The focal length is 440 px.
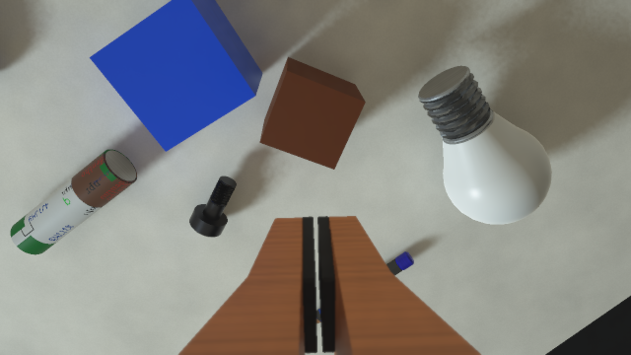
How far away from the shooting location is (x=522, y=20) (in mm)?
213

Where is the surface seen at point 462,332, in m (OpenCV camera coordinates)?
(0.099, 0.104, 0.296)

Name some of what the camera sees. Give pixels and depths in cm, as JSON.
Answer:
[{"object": "bolt", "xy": [212, 212], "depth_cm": 23.3}, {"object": "battery", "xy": [74, 202], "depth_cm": 22.0}, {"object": "block", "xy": [312, 113], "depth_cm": 19.2}, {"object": "bulb", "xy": [484, 152], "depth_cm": 19.7}]

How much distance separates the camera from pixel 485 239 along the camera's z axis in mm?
265

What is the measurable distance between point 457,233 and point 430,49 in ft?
0.361

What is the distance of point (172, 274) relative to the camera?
10.45 inches

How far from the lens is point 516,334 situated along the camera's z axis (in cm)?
29.9

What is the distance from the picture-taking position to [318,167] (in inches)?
9.48

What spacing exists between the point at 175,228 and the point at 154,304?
5.8cm

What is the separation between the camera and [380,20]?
8.29 inches

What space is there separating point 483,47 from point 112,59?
6.66 inches

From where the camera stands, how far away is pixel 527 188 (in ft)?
0.643

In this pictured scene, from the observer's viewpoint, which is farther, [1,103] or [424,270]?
[424,270]

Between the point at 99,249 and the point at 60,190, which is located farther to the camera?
the point at 99,249

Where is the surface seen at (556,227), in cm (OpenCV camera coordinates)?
(14.4, 3.0, 26.4)

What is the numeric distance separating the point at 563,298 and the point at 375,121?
0.178 meters

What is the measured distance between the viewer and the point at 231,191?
232mm

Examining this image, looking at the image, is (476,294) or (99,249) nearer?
(99,249)
